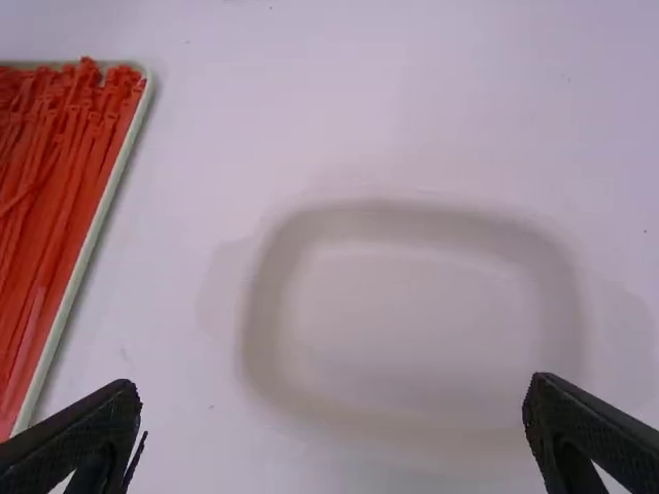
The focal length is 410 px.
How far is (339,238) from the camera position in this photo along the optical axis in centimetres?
27.3

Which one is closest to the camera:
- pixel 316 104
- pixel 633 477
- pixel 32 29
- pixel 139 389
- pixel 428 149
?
pixel 633 477

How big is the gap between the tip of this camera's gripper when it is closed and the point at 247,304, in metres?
0.150

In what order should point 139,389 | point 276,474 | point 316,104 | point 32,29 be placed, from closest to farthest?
point 276,474 → point 139,389 → point 316,104 → point 32,29

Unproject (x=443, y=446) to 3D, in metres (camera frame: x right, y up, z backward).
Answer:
(0.062, -0.108, -0.223)

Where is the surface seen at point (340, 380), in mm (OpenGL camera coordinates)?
(6, -79, -247)

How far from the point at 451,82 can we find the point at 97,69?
31.8cm

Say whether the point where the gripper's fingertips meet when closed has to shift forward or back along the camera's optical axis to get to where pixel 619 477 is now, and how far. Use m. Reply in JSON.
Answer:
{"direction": "back", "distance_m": 0.029}

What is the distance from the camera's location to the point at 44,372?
275mm

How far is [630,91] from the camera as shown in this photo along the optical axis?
0.292 meters

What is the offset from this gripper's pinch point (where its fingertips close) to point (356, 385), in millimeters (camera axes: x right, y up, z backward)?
(15, -46, -149)

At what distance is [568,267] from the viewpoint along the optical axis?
0.222m

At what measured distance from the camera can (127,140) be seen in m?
0.332

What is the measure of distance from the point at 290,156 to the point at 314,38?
12.6cm

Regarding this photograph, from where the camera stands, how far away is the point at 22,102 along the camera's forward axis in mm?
368

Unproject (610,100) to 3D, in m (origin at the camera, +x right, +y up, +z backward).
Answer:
(0.204, 0.111, -0.291)

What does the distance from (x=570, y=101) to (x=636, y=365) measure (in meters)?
0.189

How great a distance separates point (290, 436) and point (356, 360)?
6.0 centimetres

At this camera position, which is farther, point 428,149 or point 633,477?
point 428,149

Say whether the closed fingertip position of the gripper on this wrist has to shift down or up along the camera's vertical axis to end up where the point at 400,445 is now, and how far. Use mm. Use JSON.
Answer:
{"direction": "down", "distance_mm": 74}

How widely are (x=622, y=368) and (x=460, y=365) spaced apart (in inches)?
3.52

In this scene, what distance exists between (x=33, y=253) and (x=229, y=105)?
194mm

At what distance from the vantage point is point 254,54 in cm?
36.4

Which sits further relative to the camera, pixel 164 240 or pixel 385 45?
pixel 385 45

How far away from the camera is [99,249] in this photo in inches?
12.24

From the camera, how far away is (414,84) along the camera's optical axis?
32.4cm
